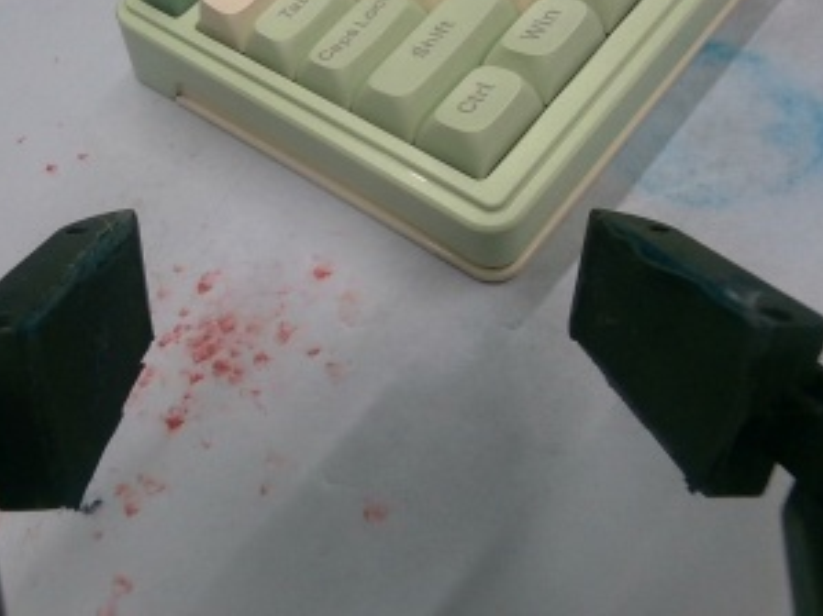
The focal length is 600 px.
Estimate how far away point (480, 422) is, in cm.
12.2
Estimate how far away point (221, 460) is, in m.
0.13
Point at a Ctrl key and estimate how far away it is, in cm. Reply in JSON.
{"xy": [491, 108], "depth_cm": 12.1}
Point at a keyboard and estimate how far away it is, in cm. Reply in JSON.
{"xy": [444, 81], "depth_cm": 13.1}
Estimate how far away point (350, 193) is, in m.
0.15
